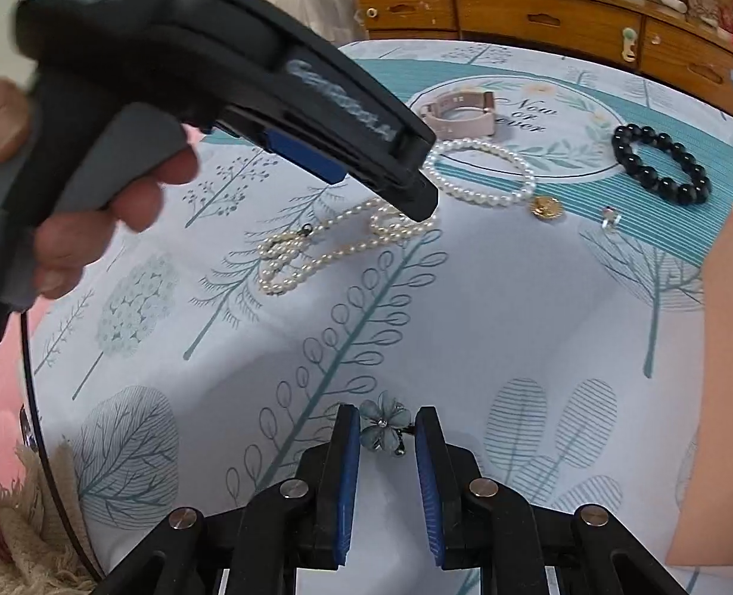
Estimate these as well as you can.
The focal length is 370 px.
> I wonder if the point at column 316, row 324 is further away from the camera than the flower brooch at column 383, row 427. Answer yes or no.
yes
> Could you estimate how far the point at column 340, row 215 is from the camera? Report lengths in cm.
21.9
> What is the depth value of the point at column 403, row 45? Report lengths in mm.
444
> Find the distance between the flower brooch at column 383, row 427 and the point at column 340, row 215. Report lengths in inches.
5.3
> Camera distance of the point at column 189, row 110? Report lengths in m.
0.087
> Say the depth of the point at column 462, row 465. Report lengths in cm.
8.7
